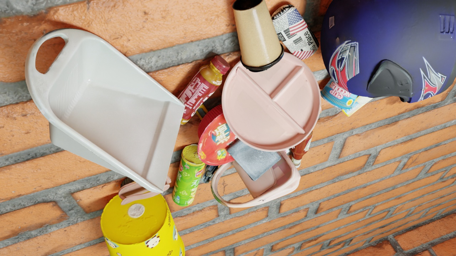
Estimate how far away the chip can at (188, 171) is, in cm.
94.9
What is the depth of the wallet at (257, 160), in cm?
84.3
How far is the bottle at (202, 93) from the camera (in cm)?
72.0
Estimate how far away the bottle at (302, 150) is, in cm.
105.7
